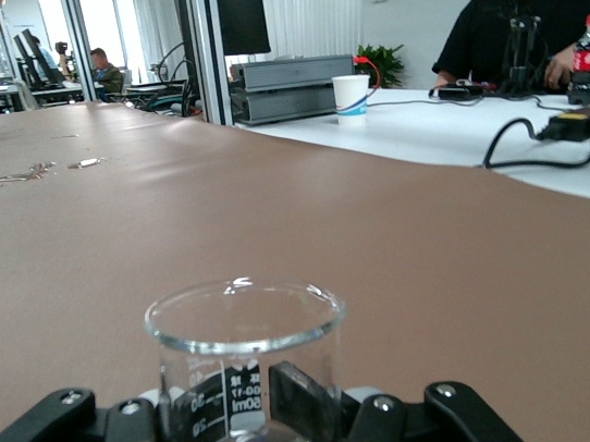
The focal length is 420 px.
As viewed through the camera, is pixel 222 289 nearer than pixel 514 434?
No

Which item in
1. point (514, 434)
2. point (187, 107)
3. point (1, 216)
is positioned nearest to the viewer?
point (514, 434)

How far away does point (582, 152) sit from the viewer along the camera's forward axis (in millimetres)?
481

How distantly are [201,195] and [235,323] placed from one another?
0.985 ft

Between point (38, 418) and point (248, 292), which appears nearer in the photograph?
point (38, 418)

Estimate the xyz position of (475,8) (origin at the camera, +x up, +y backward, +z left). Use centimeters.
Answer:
(60.2, -116.6, -50.9)

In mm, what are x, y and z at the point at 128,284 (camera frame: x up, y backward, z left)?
(-40, -263, 104)

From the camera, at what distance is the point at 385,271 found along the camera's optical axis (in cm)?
25.3

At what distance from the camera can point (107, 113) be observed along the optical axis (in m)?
1.222

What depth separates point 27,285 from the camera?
27.3 cm

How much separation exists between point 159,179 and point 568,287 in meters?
0.415

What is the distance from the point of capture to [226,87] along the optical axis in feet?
2.401

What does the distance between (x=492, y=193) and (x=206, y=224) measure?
0.796ft

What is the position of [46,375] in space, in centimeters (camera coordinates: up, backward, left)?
(-7.0, -19.1, 11.3)

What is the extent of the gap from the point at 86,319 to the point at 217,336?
0.138m

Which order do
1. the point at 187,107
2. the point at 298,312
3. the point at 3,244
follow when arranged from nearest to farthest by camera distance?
the point at 298,312, the point at 3,244, the point at 187,107

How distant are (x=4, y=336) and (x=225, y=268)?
0.406 ft

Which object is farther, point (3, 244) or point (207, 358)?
point (3, 244)

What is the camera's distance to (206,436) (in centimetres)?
9.5

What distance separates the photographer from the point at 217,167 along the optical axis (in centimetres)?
51.7

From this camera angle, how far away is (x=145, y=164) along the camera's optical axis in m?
0.564

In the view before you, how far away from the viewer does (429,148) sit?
56.5 cm

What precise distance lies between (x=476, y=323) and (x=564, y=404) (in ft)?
0.169
